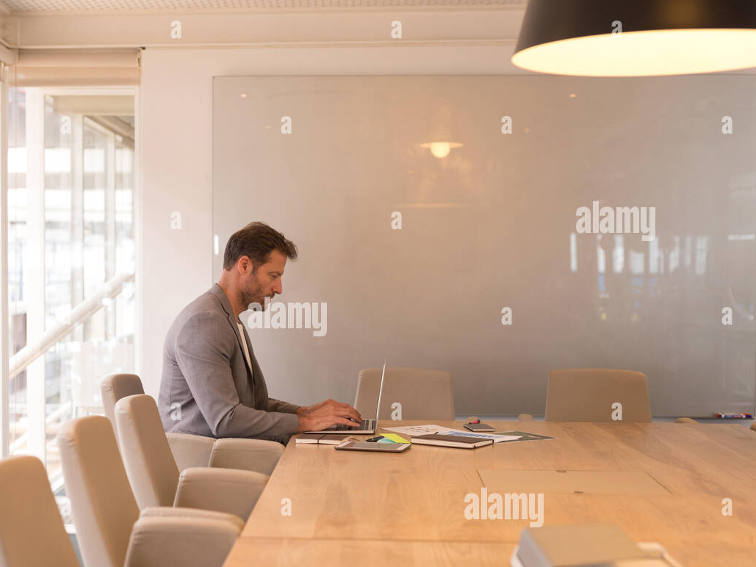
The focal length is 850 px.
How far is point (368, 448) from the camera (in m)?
3.119
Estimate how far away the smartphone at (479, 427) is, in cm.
374.6
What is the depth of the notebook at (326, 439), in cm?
335.9
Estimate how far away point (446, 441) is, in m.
3.305
